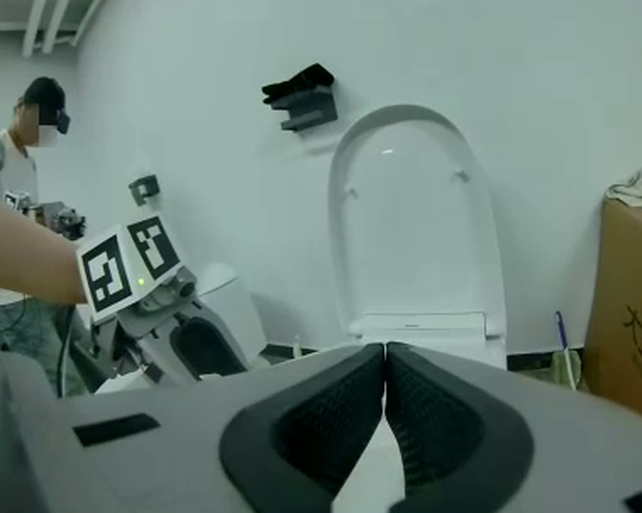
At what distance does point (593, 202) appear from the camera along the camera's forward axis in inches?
16.77

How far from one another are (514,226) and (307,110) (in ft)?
2.28

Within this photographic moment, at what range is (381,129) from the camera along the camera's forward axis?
505 millimetres

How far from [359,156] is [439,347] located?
467 mm

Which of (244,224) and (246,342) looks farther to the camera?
(244,224)

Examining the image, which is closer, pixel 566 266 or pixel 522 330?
pixel 566 266

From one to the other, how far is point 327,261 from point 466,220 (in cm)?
55.5

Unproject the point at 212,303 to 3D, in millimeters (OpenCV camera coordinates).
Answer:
(-354, 157, 850)

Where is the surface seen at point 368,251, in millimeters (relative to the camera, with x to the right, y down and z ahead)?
(111, -11, 603)

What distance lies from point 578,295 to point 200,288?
1.22 m

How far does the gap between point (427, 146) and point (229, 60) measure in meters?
0.83

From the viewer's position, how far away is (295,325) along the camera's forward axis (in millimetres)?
1197

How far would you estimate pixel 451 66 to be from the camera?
47.8cm

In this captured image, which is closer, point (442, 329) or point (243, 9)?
point (442, 329)

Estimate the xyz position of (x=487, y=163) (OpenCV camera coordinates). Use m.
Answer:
(0.429, -0.240, 0.543)

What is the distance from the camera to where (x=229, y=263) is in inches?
49.02

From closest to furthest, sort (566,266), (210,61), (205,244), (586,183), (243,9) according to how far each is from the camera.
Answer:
1. (586,183)
2. (566,266)
3. (243,9)
4. (210,61)
5. (205,244)

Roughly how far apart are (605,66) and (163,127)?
1735 millimetres

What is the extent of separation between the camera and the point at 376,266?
1.973 ft

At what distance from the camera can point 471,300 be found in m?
0.50

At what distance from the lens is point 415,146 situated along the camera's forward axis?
47.8 cm

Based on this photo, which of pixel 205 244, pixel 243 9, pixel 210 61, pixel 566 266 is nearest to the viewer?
pixel 566 266

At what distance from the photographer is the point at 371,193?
55.8 cm
